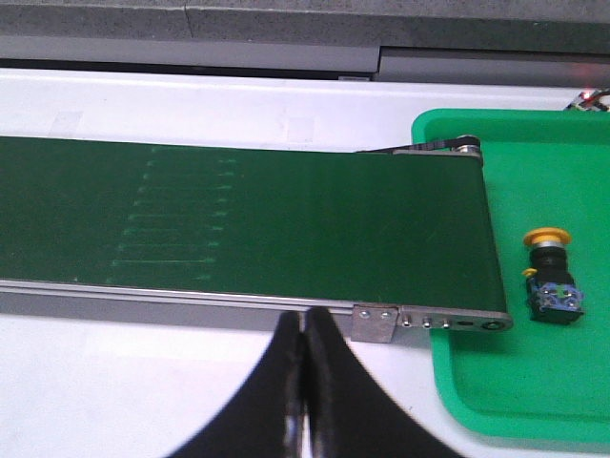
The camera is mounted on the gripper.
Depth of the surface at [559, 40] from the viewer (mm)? 502 millimeters
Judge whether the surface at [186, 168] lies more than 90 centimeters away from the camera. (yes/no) no
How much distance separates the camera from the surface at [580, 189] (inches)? 19 inches
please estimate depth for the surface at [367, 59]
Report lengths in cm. 56 centimeters
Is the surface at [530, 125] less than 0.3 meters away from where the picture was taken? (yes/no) no
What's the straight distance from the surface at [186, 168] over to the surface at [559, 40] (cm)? 41 centimeters
